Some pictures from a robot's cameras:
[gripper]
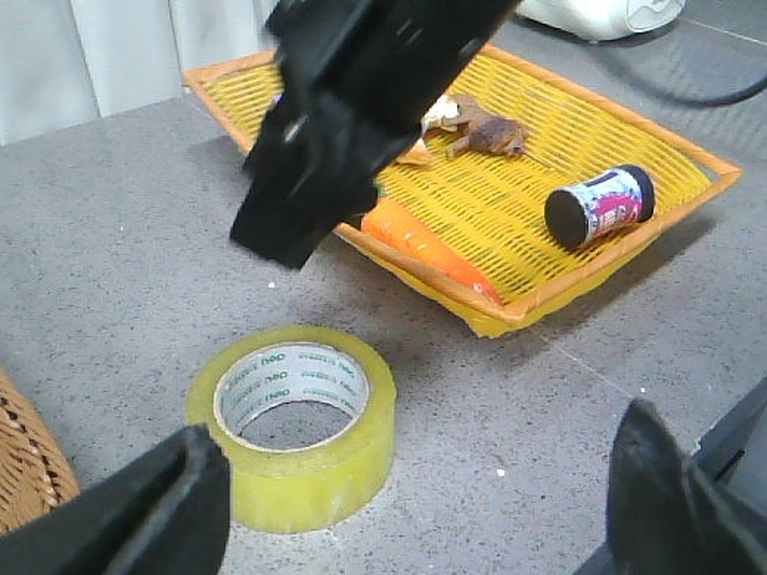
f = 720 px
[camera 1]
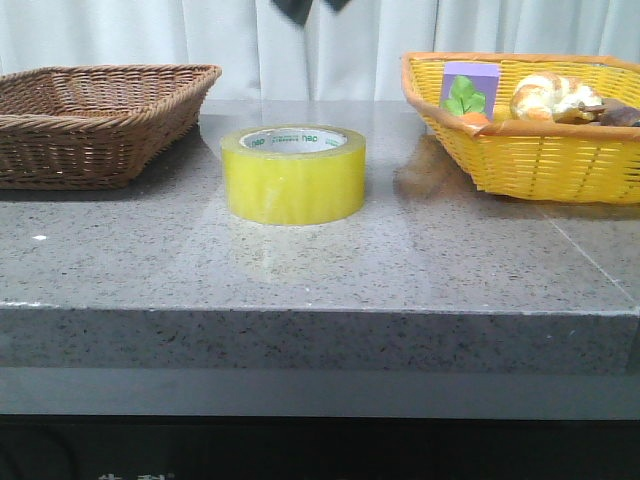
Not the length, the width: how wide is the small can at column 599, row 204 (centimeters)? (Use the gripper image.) roughly 4.4 cm
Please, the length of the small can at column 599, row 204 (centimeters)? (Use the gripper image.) roughly 8.9 cm
